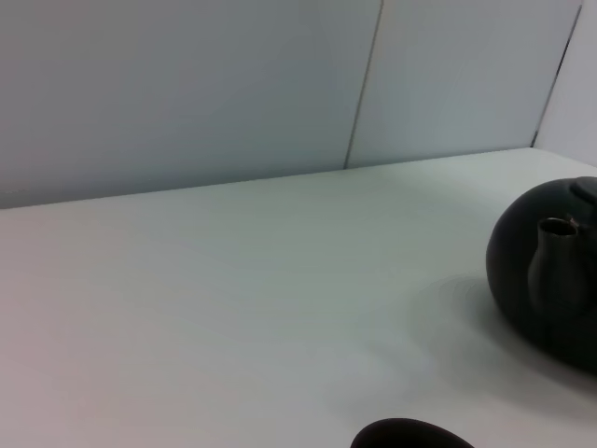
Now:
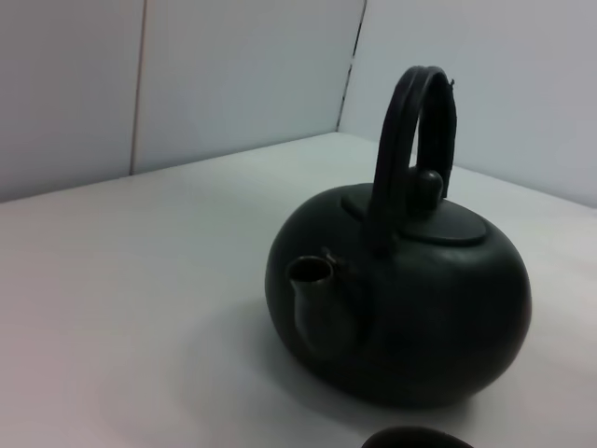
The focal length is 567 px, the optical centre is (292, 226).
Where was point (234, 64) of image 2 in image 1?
[445, 76]
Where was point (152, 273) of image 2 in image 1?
[376, 247]
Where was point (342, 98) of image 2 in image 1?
[542, 115]
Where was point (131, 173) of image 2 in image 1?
[345, 167]
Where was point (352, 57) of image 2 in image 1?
[555, 75]
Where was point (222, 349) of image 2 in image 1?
[445, 312]
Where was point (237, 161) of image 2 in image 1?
[436, 166]
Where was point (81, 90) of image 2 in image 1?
[321, 92]
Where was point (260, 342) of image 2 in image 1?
[478, 312]
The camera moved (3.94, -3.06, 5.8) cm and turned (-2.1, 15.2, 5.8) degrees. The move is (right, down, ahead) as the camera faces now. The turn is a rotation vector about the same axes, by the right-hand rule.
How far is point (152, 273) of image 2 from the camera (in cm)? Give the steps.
Match in image 1: (376, 247)
Lens distortion: small
Corrected for the turn = (376, 247) rotated by (2.1, -15.2, -5.8) degrees = (226, 225)
Disparity in x = 226 - 152 = 74 px
Pixels from centre = 226 - 292 = -66 px
Depth = (focal length · move right - pixels from centre · move ahead) / disparity = (567 · 3.94 - (-66) · 5.8) / 74 = (2233.98 - (-382.8)) / 74 = 2616.78 / 74 = 35.4 cm
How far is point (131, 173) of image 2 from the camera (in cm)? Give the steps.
Match in image 1: (345, 167)
Lens distortion: small
Corrected for the turn = (345, 167) rotated by (2.1, -15.2, -5.8) degrees = (186, 148)
Disparity in x = 186 - 131 = 55 px
Pixels from centre = 186 - 292 = -106 px
Depth = (focal length · move right - pixels from centre · move ahead) / disparity = (567 · 3.94 - (-106) · 5.8) / 55 = (2233.98 - (-614.8)) / 55 = 2848.78 / 55 = 51.8 cm
